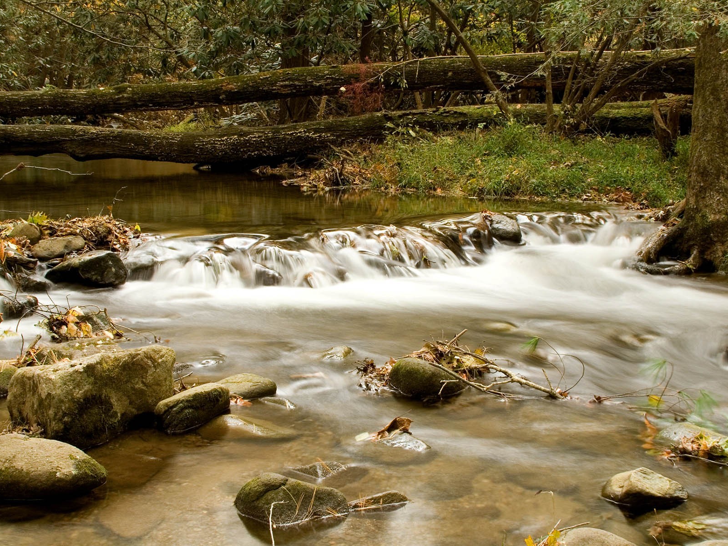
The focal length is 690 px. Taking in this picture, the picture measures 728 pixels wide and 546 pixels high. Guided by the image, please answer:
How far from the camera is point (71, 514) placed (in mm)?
3193

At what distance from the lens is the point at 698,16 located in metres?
8.15

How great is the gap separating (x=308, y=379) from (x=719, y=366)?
3.61m

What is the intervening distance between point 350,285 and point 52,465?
5516 millimetres

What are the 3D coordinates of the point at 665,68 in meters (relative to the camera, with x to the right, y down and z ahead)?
(6.92, -4.68, 15.46)

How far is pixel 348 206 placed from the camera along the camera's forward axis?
12.8 metres

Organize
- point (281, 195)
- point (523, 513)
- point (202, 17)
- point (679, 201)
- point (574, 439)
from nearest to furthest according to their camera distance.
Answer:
point (523, 513) < point (574, 439) < point (679, 201) < point (281, 195) < point (202, 17)

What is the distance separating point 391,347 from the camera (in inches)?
240

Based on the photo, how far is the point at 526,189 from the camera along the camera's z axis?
13.4 m

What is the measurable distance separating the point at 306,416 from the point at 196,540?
5.06 ft

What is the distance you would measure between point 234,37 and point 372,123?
400 centimetres

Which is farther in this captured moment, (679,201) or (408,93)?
(408,93)

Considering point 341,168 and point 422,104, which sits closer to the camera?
point 341,168

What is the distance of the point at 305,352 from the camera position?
19.3 ft

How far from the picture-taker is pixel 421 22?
20.0m

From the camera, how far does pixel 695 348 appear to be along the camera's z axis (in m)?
6.30

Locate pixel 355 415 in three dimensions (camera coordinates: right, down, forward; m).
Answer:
(-0.05, 0.93, 4.51)

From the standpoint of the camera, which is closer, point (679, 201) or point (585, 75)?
point (679, 201)

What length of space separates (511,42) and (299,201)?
451 inches

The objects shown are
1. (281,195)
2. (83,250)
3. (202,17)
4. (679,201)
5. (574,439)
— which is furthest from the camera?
(202,17)

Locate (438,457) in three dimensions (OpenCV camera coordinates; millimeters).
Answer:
(419, 1039, 3846)

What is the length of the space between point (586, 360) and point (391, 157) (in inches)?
418

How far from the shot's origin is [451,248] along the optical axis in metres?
9.77
